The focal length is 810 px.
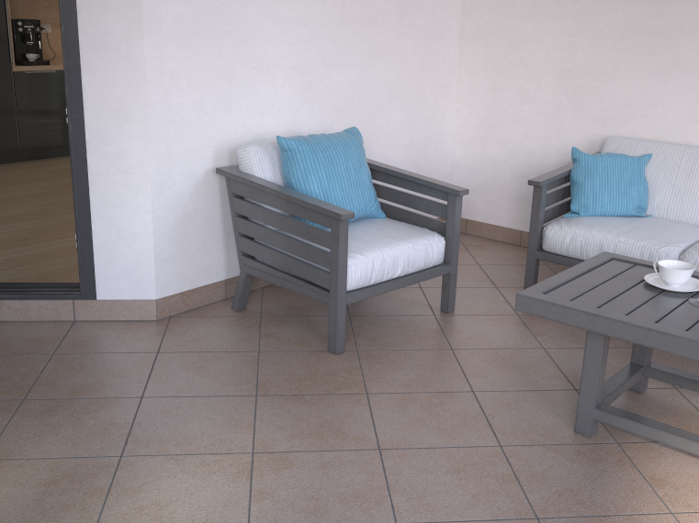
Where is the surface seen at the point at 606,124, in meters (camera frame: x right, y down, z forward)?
(1.43, -0.76, 4.46)

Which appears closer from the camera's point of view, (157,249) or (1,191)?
(157,249)

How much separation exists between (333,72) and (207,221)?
3.47 ft

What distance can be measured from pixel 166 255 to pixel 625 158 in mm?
2285

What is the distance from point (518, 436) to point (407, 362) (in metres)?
0.67

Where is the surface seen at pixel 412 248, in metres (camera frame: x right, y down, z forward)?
(0.28, -0.06, 3.53)

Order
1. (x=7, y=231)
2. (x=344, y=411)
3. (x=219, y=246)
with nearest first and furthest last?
(x=344, y=411), (x=219, y=246), (x=7, y=231)

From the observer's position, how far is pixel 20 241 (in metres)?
5.10

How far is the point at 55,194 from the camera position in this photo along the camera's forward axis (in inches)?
250

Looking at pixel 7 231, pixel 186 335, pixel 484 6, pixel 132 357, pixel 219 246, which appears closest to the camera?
pixel 132 357

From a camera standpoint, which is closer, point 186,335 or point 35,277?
point 186,335

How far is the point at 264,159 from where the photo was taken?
3609 mm

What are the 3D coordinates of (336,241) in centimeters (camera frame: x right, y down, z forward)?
(-5, -8, 318)

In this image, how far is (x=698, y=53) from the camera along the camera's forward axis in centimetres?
407

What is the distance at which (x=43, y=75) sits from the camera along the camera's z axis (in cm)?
751

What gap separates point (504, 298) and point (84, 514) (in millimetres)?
2386

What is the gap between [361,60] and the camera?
4297 millimetres

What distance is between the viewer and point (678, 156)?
4.03m

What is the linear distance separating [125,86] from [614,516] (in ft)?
7.94

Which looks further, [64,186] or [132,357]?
[64,186]

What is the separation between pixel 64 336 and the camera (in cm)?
344

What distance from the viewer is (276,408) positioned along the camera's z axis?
9.37 feet

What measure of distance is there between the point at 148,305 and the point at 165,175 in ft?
1.88
